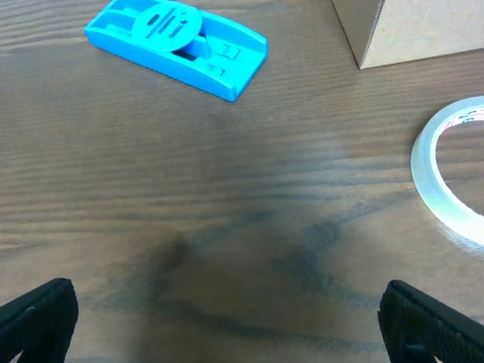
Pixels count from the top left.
Moving the box near (400, 30) away from the photo's centre by pushing: which side is the pusher on, left or right? -> left
If you pull the box near (400, 30) toward the centre of the photo, on which side of it are you, left or right? -> left
